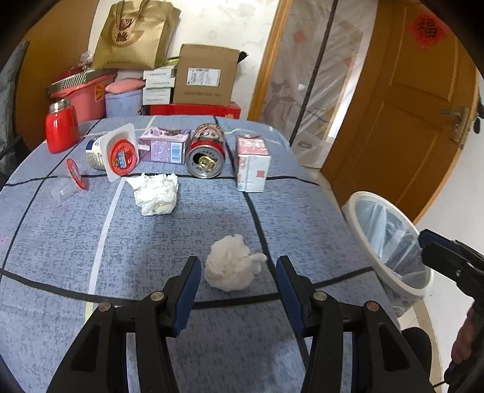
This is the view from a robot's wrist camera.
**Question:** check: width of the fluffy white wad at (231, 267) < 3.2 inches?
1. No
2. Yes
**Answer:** 2

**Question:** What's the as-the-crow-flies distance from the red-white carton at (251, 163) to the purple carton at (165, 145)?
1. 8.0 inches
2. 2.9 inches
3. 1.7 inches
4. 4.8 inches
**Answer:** 4

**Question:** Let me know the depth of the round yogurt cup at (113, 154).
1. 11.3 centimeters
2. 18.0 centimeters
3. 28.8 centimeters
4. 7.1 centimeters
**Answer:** 2

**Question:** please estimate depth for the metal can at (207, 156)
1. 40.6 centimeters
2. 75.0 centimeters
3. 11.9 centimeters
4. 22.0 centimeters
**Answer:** 4

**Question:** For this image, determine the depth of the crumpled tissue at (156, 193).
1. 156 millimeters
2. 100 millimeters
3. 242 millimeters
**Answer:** 1

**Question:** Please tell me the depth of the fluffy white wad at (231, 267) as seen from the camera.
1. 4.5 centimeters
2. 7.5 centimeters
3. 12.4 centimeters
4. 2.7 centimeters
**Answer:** 3

